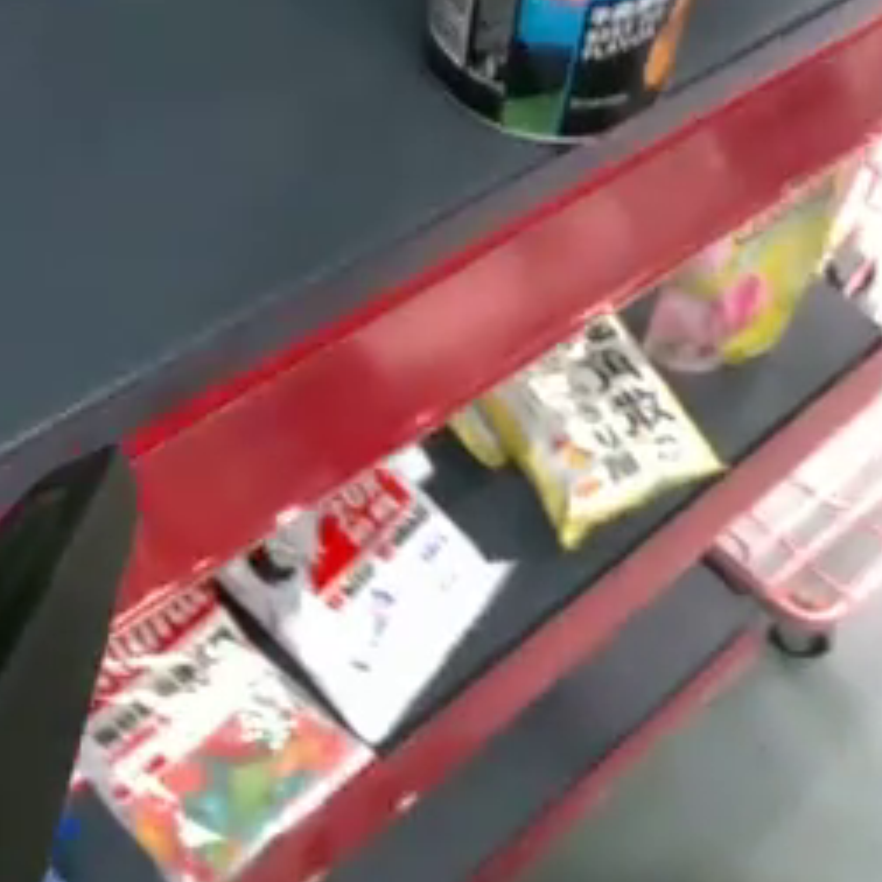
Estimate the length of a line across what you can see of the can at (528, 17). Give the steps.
Real size ≈ 6.2 cm
Edges: (432, 17), (684, 17)
Size in the image = 684 - 432 = 252 px
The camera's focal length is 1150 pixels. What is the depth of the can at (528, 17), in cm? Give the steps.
Distance = focal length × real size / size in the image = 1150 × 6.2 / 252 = 28.3 cm
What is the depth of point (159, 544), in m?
0.240
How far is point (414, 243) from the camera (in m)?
0.265
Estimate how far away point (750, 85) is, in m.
0.314
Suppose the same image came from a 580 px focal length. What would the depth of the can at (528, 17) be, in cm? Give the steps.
Distance = focal length × real size / size in the image = 580 × 6.2 / 252 = 14.3 cm
